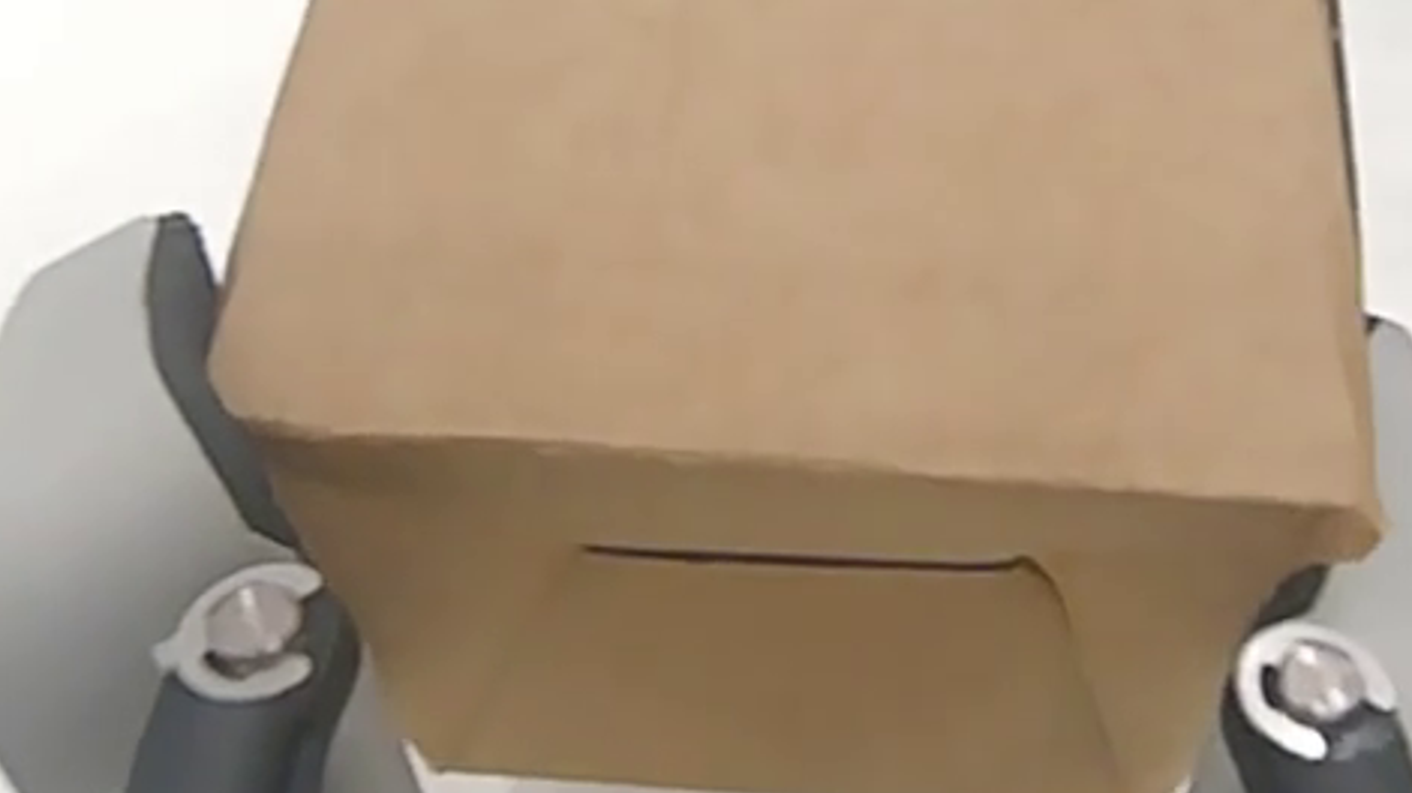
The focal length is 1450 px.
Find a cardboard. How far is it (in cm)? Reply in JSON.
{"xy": [797, 301], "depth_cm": 9.9}
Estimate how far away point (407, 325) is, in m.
0.098
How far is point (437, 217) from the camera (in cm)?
10.2
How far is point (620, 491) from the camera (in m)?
0.096
